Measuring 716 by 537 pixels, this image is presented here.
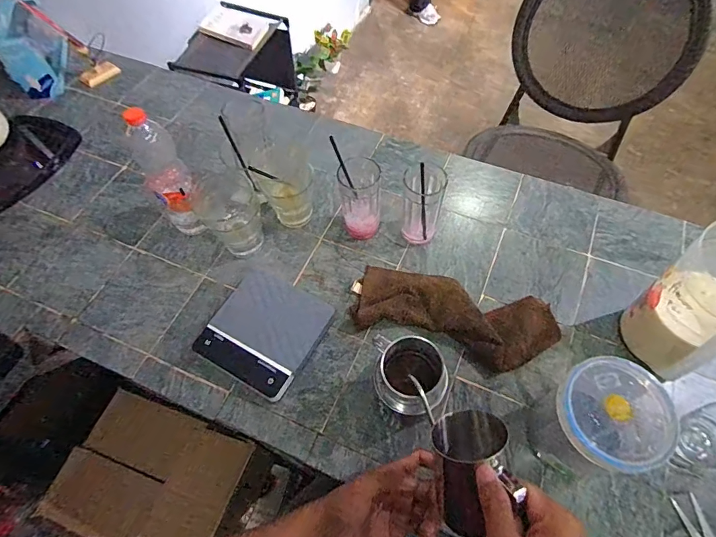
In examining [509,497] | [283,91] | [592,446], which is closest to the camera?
[509,497]

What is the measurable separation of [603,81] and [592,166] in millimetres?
217

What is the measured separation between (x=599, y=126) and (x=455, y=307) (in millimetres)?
877

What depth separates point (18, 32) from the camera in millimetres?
1001

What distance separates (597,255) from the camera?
28.33 inches

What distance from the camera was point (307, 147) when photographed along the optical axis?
32.57 inches

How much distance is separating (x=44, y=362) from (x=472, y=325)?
0.735 m

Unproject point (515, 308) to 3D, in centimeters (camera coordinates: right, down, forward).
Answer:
(25.2, 6.4, 65.8)

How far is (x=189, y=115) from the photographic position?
98.0cm

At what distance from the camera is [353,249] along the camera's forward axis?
0.746 metres

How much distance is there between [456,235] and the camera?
0.754 metres

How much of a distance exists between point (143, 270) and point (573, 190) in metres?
0.821

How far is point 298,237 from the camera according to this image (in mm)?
774

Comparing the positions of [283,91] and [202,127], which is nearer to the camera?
[202,127]

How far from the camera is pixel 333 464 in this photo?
1.884ft

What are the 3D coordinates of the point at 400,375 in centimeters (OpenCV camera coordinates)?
(5.6, 14.0, 54.5)

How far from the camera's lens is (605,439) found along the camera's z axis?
42.5 centimetres

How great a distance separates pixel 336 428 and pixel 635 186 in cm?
232.1

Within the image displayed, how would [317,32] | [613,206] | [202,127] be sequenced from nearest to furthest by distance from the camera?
[613,206] → [202,127] → [317,32]

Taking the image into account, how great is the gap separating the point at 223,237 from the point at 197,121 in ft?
1.426

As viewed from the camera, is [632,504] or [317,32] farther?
[317,32]

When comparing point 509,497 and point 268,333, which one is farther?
point 268,333

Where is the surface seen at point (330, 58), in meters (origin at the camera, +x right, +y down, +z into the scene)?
(-0.170, -1.308, 2.613)
